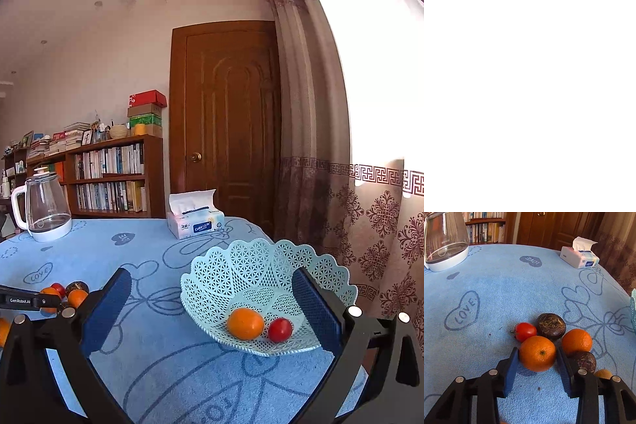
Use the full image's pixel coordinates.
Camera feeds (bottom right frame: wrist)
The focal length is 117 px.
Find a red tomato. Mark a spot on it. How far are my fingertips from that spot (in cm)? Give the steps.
Where the fingertips would meet: at (537, 350), depth: about 13.1 cm
Red tomato: at (525, 331), depth: about 13.7 cm
Forward = object depth - fingertip depth = 13.7 - 13.1 = 0.6 cm
Right of the fingertips: about -1.4 cm
Down from the fingertips: about -2.1 cm
Distance = sqrt(forward^2 + right^2 + down^2) = sqrt(0.6^2 + (-1.4)^2 + (-2.1)^2) = 2.6 cm
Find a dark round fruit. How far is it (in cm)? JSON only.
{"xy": [551, 325], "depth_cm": 15.0}
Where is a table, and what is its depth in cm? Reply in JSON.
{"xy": [493, 286], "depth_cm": 20.4}
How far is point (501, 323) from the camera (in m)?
0.160
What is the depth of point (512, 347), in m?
0.142
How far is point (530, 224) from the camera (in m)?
0.905
